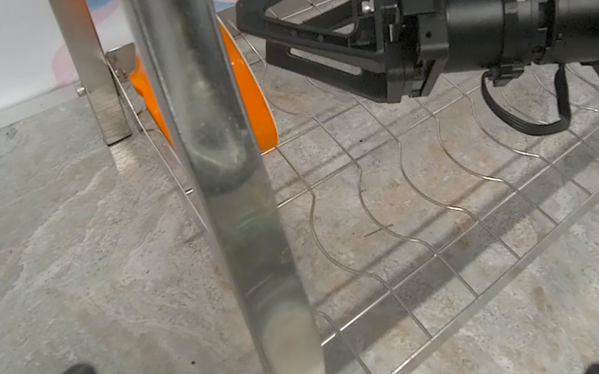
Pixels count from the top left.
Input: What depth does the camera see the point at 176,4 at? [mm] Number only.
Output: 115
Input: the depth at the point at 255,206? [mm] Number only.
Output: 149
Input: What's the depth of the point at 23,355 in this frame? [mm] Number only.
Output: 323
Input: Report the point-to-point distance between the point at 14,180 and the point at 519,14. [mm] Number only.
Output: 367
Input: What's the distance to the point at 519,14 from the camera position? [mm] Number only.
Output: 205
